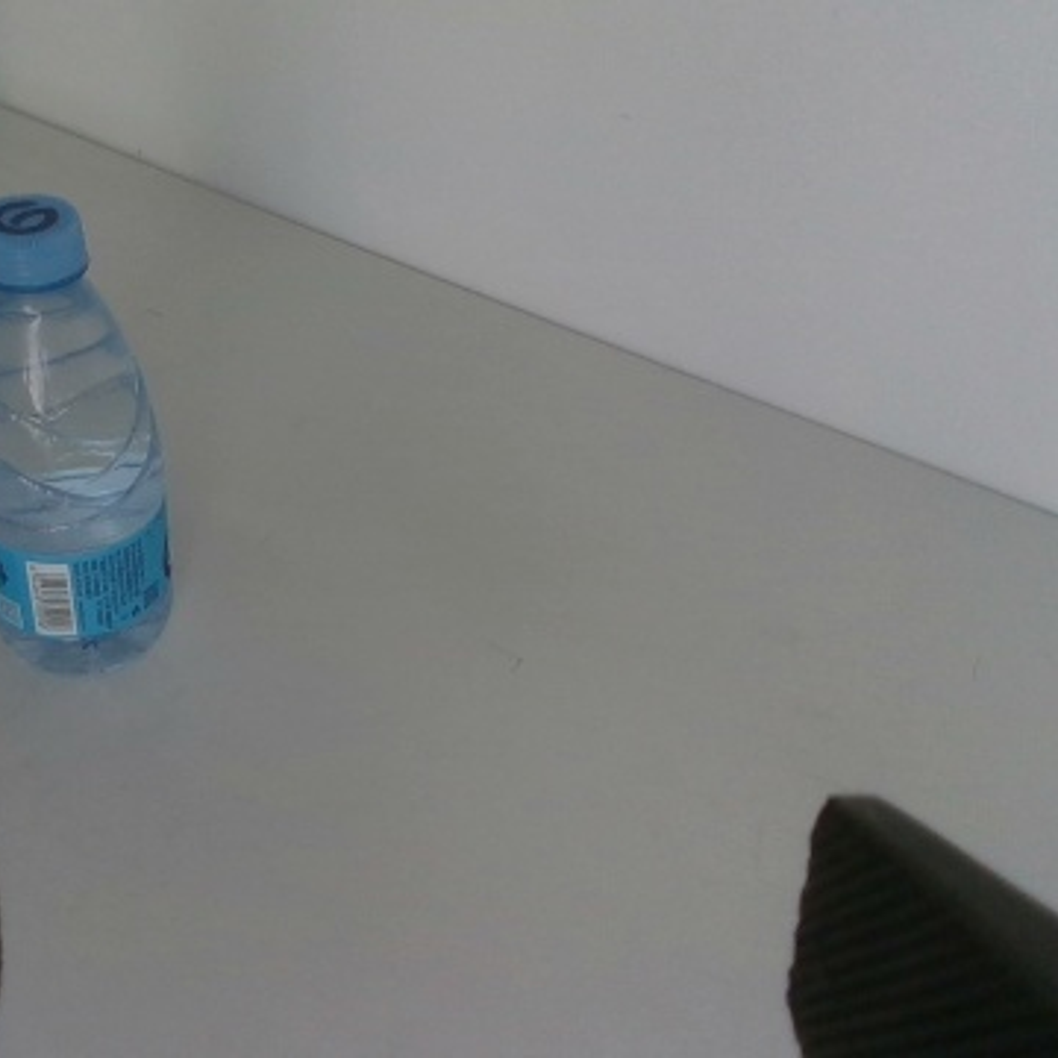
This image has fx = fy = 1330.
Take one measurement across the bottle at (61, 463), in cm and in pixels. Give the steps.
Actual size ~ 16.3 cm
Edges: (32, 198), (84, 671)
Size in the image = sqrt((84 - 32)**2 + (671 - 198)**2) = 476 px
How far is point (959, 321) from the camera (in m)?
0.54
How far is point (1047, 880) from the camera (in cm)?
41.9
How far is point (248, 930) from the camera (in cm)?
40.0
